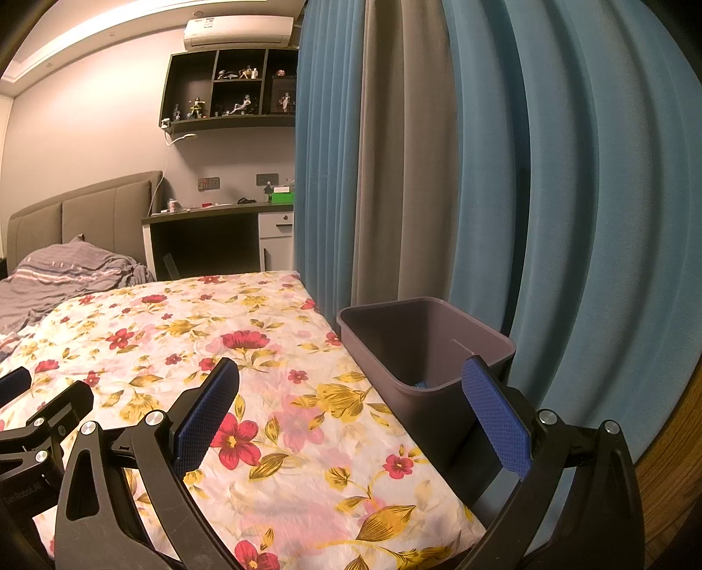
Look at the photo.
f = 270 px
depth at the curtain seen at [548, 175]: 25.9cm
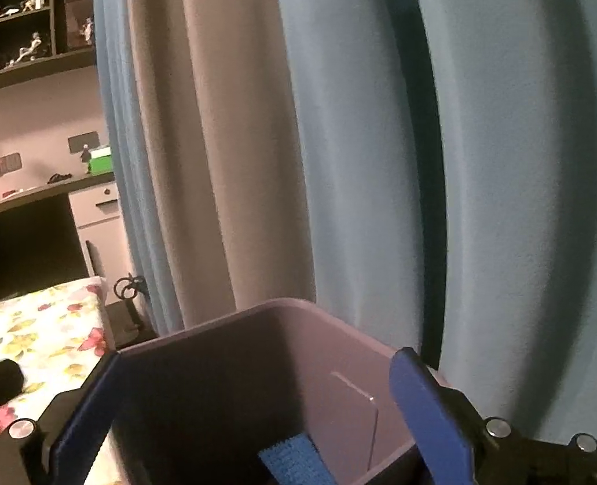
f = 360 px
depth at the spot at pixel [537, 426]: 16.3cm
